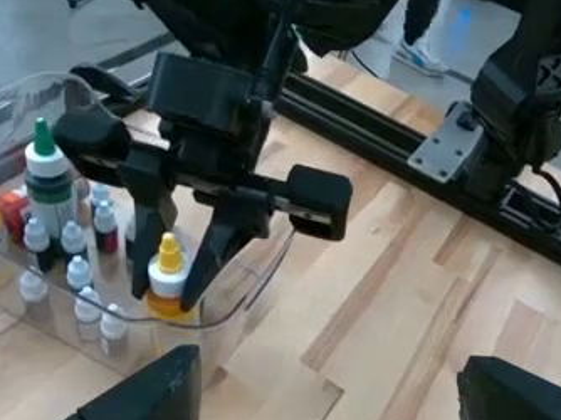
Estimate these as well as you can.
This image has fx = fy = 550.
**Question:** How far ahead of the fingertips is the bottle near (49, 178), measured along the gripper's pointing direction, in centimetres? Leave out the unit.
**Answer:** 30.2

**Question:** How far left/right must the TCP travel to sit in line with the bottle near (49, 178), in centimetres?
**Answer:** left 18.6

